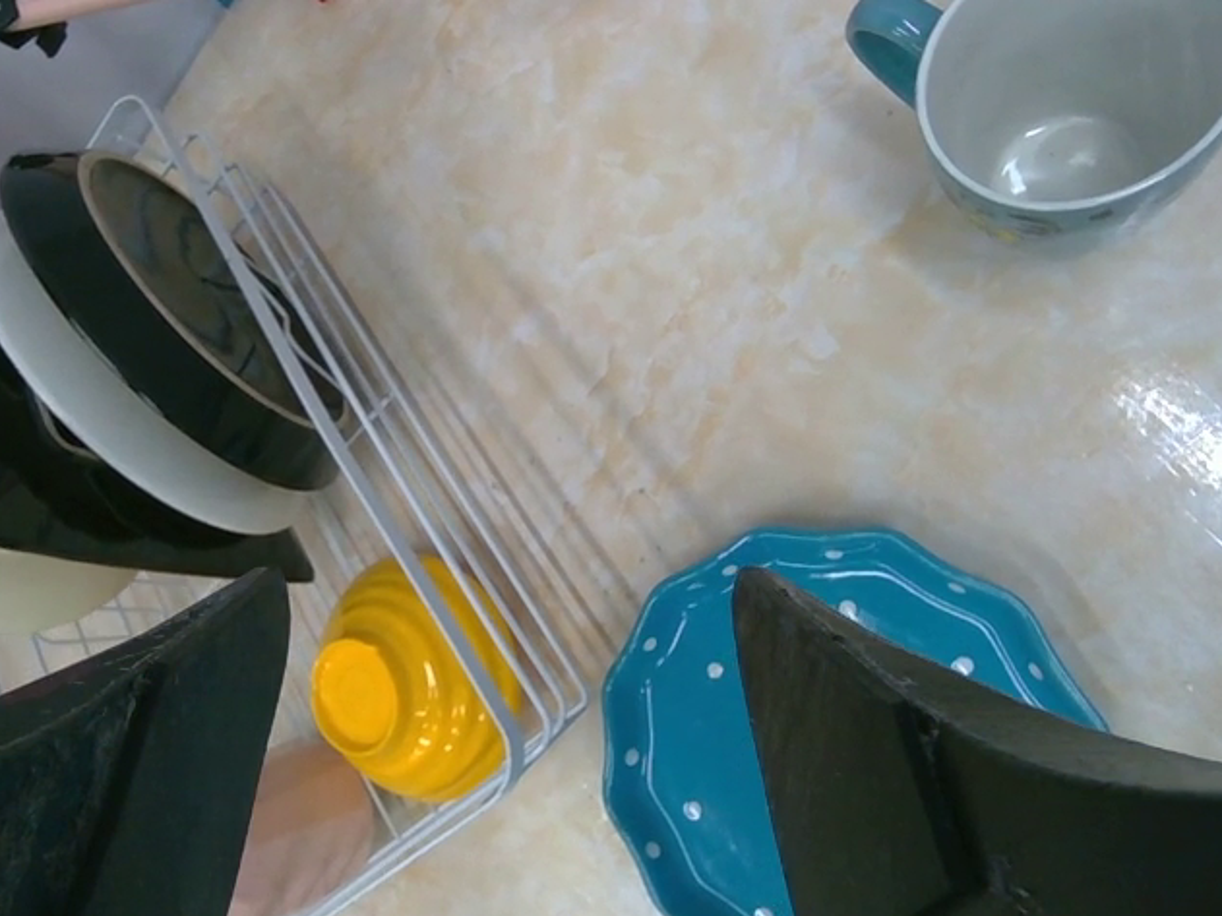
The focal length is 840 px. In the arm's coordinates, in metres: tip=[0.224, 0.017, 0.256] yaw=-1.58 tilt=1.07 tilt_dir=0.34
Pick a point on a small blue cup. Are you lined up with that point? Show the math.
Small blue cup: at (1068, 97)
Spot straight below the gripper: (826, 567)
Error right in the picture ≈ 0.098 m
Error up in the picture ≈ 0.180 m
Picture right, in the arm's axes = (cos(yaw), sin(yaw)) = (cos(-1.58), sin(-1.58)) = (-0.009, -1.000)
Picture up, in the arm's axes = (-sin(yaw), cos(yaw)) = (1.000, -0.009)
Move = error right * picture right + error up * picture up = 0.098 * (-0.009, -1.000) + 0.180 * (1.000, -0.009) = (0.179, -0.100) m
New position = tip + move = (0.224, 0.017) + (0.179, -0.100) = (0.403, -0.083) m
Length of the move = sqrt(0.179^2 + (-0.100)^2) = 0.205 m
Lined up (within 0.02 m)? 0.205 >= 0.02, so no
